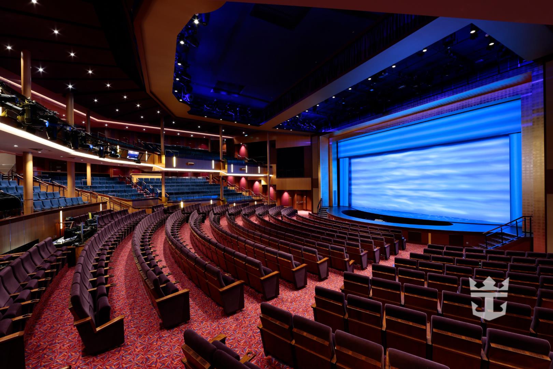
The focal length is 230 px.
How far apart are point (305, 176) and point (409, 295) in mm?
14029

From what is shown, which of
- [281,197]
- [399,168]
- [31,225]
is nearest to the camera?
[31,225]

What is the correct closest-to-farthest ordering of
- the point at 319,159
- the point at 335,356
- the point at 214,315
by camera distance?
the point at 335,356 < the point at 214,315 < the point at 319,159

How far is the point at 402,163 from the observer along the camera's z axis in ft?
36.0

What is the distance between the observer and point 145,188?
1417cm

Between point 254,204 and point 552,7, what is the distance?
14.1 metres

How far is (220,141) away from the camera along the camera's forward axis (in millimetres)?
14992

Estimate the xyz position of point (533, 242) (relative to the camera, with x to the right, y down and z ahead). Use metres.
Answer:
(6.91, 1.56, 6.31)

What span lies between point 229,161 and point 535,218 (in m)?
14.6

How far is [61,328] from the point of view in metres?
2.93

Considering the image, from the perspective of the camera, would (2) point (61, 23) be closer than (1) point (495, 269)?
No

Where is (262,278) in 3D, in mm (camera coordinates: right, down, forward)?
(-217, 1440, 3588)

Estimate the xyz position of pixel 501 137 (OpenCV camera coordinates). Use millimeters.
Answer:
(7531, -1582, 7840)

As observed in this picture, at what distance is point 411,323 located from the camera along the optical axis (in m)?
2.26

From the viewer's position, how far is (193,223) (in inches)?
291

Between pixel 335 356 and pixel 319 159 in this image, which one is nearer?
pixel 335 356

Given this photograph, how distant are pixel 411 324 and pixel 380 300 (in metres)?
0.94

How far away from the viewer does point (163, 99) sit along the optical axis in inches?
399

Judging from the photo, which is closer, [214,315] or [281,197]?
[214,315]

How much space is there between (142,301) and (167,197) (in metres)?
11.3

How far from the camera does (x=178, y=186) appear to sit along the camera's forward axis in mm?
16469

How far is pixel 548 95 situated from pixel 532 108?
0.47m

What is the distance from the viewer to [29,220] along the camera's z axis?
600 cm
